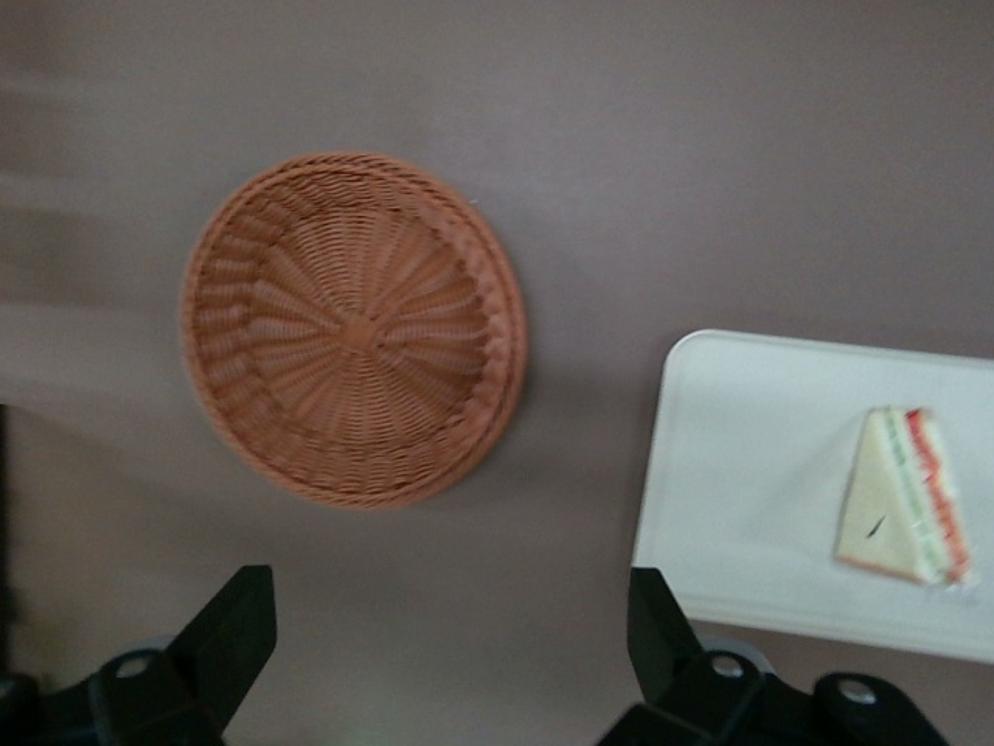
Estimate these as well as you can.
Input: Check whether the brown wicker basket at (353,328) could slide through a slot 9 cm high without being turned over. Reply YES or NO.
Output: YES.
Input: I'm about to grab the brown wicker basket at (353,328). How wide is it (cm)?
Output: Approximately 28.8 cm.
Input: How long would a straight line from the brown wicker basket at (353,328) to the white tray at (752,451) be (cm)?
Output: Approximately 36.6 cm.
